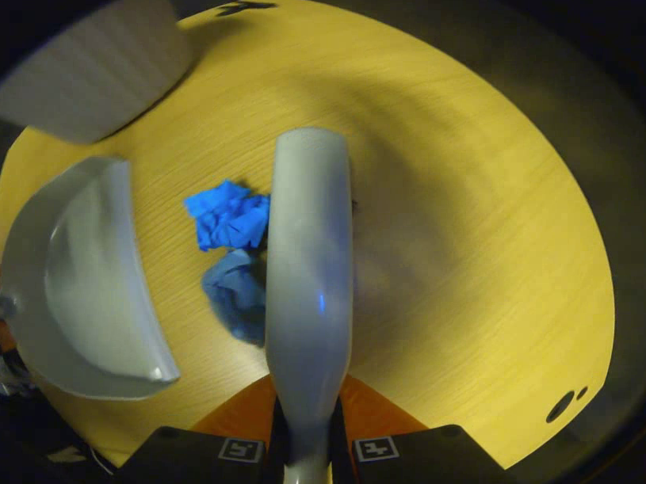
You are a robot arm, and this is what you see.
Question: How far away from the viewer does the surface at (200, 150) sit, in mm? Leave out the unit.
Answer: 143

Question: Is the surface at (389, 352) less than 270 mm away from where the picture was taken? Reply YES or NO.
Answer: YES.

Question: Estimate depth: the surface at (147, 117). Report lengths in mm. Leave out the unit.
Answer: 148

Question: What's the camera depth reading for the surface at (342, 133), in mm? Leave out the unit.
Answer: 144

